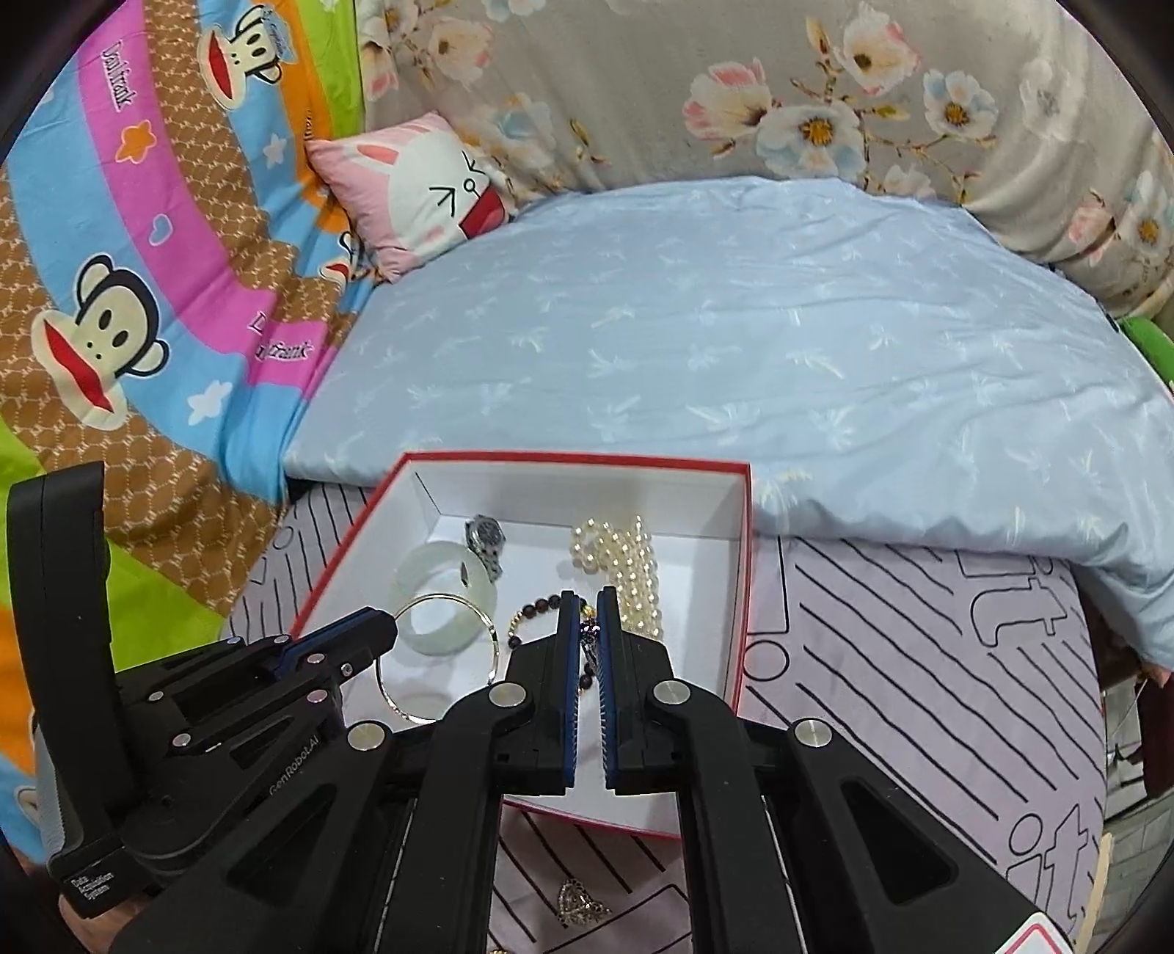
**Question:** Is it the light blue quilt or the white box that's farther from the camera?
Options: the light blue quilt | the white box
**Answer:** the light blue quilt

